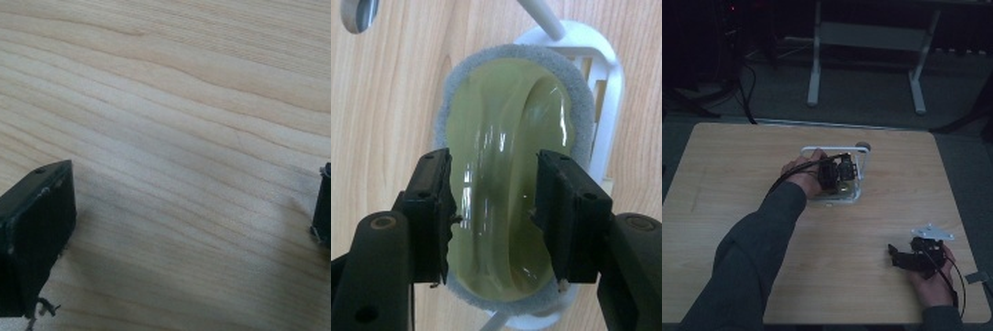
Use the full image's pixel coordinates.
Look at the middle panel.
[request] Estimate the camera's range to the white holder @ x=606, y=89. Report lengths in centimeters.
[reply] ~16.2 cm
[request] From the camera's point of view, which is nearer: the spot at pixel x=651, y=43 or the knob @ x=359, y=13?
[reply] the spot at pixel x=651, y=43
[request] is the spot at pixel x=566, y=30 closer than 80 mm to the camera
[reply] no
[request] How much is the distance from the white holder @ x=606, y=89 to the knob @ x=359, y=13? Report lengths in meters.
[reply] ~0.221 m
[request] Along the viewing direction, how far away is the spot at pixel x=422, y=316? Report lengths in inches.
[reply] ~9.3 in
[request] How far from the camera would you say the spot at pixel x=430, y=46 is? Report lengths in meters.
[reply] ~0.217 m
